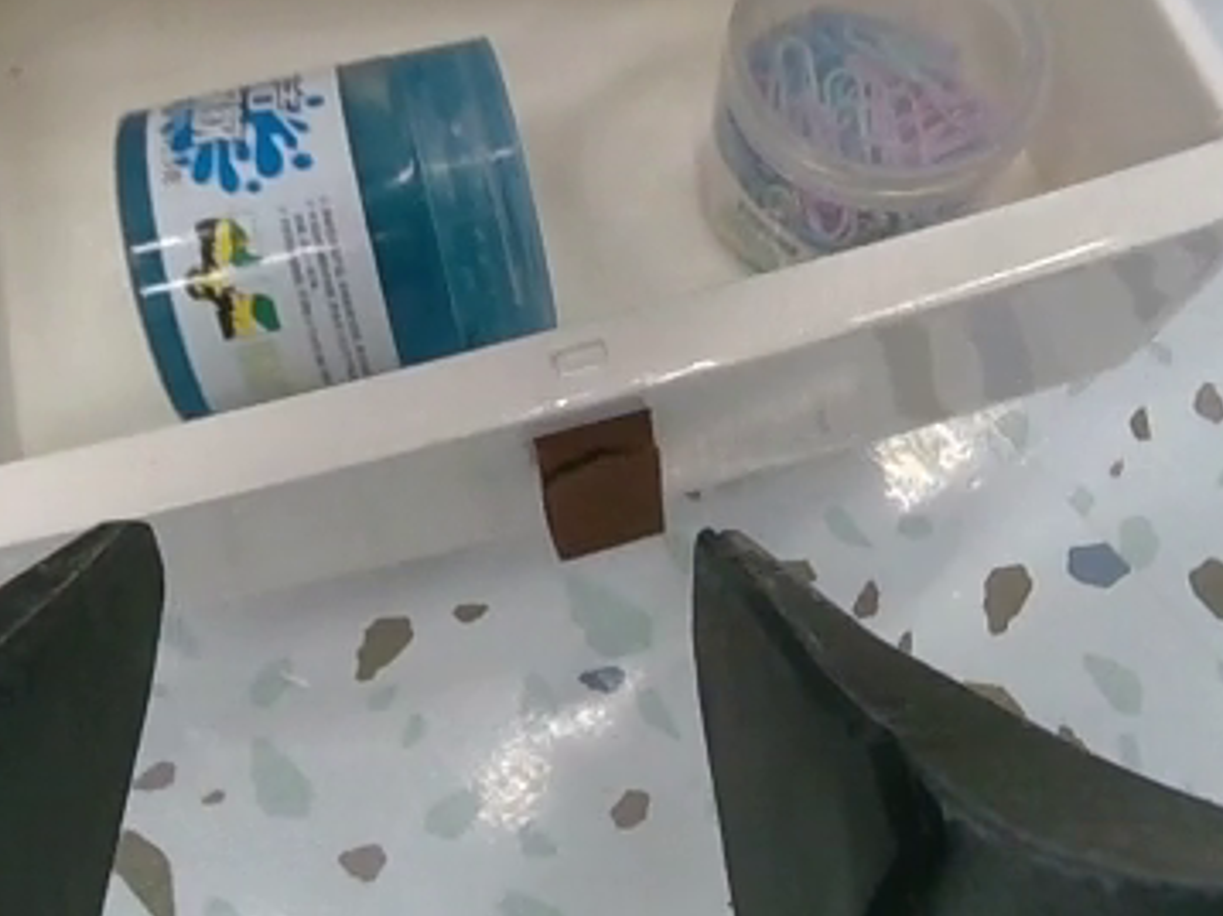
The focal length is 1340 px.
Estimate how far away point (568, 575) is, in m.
0.35
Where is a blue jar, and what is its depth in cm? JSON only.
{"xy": [326, 227], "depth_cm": 22.5}
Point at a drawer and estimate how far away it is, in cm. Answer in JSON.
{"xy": [1, 22], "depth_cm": 31.5}
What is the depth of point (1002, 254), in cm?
21.9
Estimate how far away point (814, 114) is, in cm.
26.0
